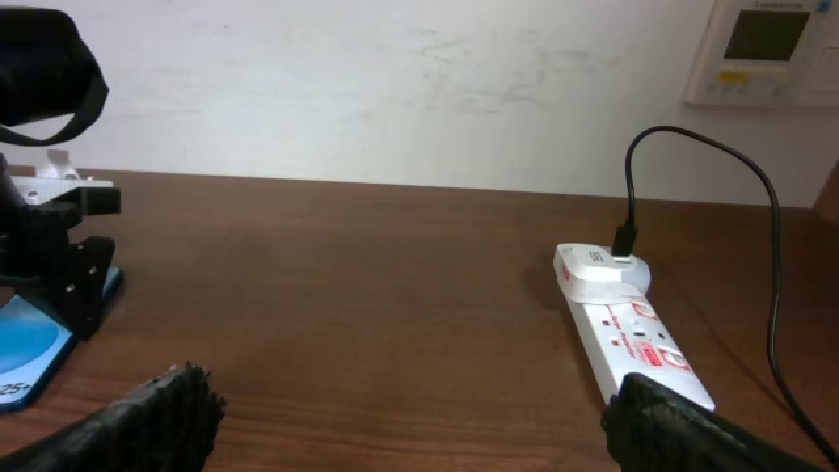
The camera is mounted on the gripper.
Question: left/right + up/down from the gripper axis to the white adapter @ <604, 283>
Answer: right 6.0 inches and down 4.3 inches

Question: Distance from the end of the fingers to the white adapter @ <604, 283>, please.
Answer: 11.5 inches

